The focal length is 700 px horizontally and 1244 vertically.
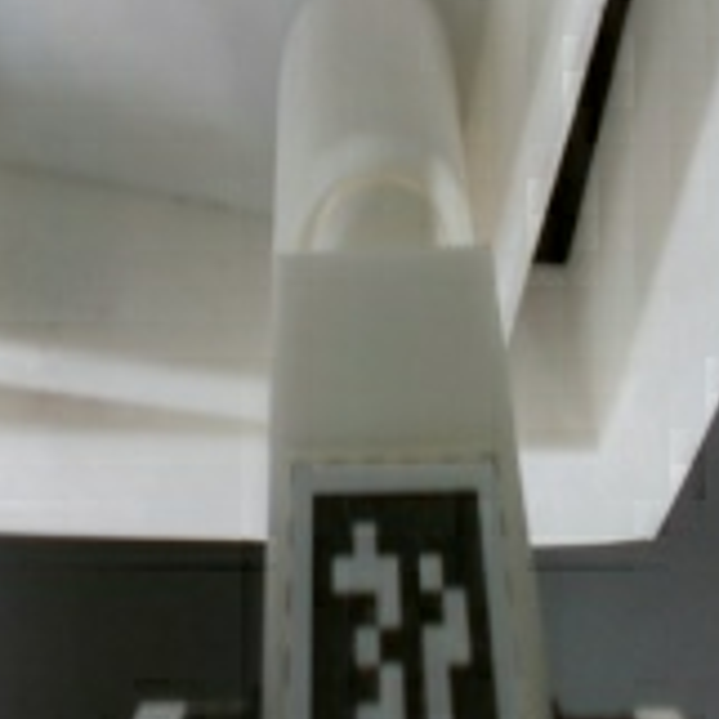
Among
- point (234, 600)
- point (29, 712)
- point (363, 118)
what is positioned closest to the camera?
point (363, 118)

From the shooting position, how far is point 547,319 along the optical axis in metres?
0.151

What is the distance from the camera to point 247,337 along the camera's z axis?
12.6 centimetres

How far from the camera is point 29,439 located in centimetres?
13.3

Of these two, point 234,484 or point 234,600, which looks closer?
point 234,484

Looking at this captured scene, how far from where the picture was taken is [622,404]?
5.20 inches

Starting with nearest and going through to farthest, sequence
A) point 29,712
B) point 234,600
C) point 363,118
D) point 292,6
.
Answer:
point 363,118 → point 292,6 → point 234,600 → point 29,712

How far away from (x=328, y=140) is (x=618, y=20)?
0.061 m

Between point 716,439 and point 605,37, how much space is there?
0.088 meters

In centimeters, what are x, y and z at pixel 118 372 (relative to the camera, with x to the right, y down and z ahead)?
(-4.2, 0.1, 12.2)

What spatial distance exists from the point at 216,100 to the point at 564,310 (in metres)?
0.076

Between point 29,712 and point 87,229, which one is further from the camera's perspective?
point 29,712

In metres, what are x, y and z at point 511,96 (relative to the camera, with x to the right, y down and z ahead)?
(0.023, -0.023, 0.108)

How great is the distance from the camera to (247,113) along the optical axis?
0.437 feet

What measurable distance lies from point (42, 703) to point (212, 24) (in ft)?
0.580

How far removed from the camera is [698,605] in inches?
8.92

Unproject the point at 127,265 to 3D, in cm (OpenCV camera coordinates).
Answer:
(-4.3, -1.0, 12.9)

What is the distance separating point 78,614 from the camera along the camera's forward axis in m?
0.219

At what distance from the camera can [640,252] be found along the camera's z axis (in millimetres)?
122

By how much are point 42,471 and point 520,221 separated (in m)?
0.094

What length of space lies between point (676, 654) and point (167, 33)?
203mm

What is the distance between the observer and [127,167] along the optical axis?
137 mm
